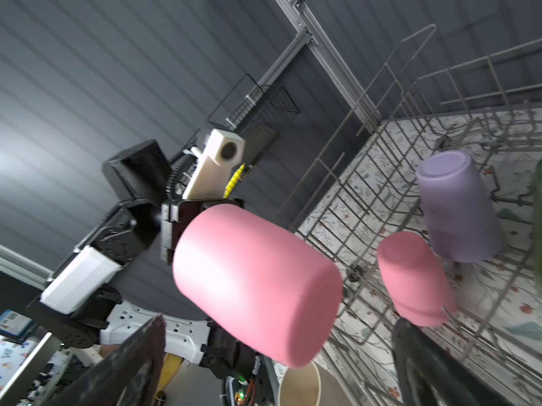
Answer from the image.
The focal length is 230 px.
Prompt: Compared with the pink plastic tumbler at column 257, row 278, does the lilac plastic tumbler at column 466, row 237 need the focus ring turned more toward minimum focus?
Response: No

Prompt: If the photo were rotated 180 degrees, which side of the pink cup at column 412, row 271 would the beige cup at column 309, row 389 be on, right or left?
Response: Right

Prompt: Suppose the beige cup at column 309, row 389 were placed in the pink plastic tumbler at column 257, row 278's spot. Would it appear smaller in the camera image than it does now?
Response: No

Prompt: Which border of the frame, left or right, lies nearest the pink cup at column 412, row 271?
Response: Right

Prompt: Counting sideways only, which of the pink plastic tumbler at column 257, row 278 or the lilac plastic tumbler at column 466, row 237 sits farther from the right side of the frame?
Response: The pink plastic tumbler

Prompt: From the camera's viewpoint, on which side of the lilac plastic tumbler at column 466, row 237 is the pink plastic tumbler at column 257, row 278 located: right or left?
Response: Left

